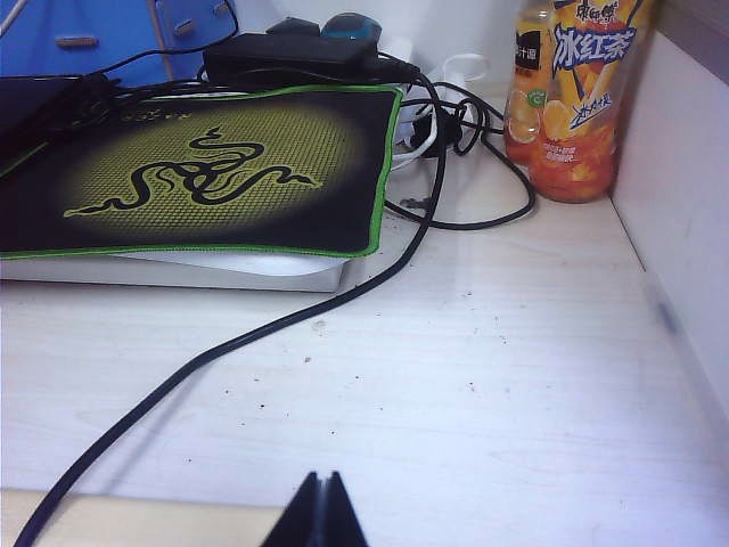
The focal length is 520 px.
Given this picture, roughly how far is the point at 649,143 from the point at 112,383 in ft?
1.23

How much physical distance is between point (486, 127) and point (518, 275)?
0.782 ft

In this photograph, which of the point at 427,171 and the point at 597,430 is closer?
the point at 597,430

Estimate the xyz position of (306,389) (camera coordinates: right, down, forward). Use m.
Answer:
(-0.035, 0.065, 0.286)

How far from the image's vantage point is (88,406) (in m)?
0.28

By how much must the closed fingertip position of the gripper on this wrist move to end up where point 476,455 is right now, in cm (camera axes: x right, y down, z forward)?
(5.9, 5.1, 15.3)

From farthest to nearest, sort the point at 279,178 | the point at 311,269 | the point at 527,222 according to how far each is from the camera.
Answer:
the point at 527,222
the point at 279,178
the point at 311,269

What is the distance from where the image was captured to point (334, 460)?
0.25m

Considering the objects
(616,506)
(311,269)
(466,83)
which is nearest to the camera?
(616,506)

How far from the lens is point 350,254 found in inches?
10.81

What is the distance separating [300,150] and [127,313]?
163mm

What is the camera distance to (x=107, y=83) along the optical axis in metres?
0.49

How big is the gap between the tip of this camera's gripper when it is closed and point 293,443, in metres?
0.17

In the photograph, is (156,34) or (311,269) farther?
(156,34)

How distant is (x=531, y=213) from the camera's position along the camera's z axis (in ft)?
1.38

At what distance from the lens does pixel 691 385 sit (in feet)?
0.90

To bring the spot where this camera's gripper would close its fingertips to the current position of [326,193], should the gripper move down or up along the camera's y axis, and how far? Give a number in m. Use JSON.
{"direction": "up", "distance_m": 0.087}

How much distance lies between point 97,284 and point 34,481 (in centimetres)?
15.6

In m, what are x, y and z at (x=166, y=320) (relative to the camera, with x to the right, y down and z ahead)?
(-0.132, 0.032, 0.337)

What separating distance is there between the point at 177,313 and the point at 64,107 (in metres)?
0.24

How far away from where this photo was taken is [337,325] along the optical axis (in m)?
0.33

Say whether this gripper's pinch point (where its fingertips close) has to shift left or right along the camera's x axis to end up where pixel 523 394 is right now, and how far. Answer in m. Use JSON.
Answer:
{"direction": "right", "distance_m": 0.090}

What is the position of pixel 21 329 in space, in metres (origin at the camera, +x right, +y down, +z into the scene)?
(-0.226, 0.038, 0.336)

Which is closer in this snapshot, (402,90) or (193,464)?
(193,464)

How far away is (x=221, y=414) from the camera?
27.5 centimetres

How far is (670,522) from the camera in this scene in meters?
0.22

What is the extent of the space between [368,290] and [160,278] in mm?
139
